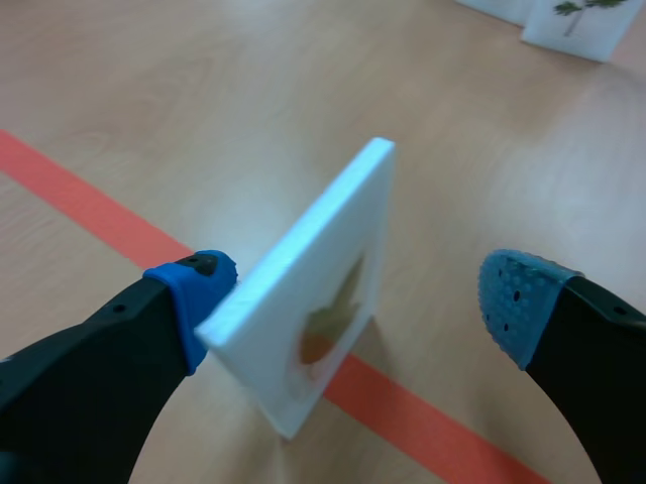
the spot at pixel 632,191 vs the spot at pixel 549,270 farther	The spot at pixel 632,191.
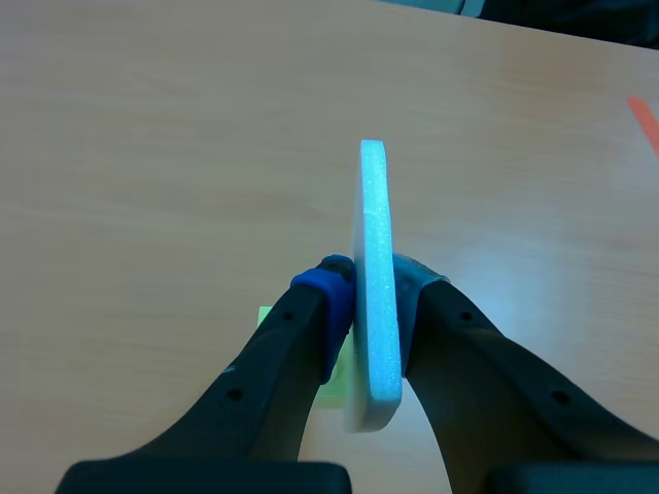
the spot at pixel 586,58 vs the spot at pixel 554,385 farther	The spot at pixel 586,58.
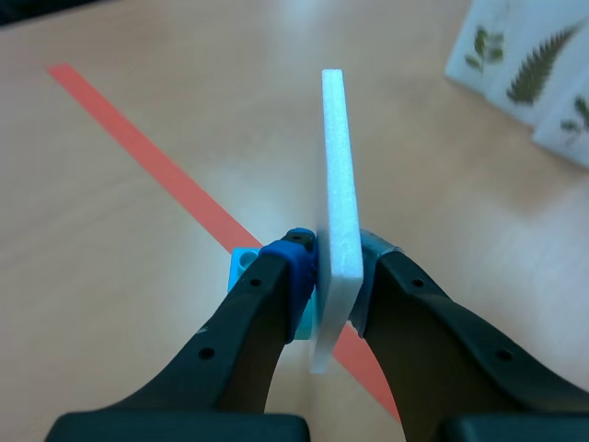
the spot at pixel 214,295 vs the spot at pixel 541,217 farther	The spot at pixel 541,217.
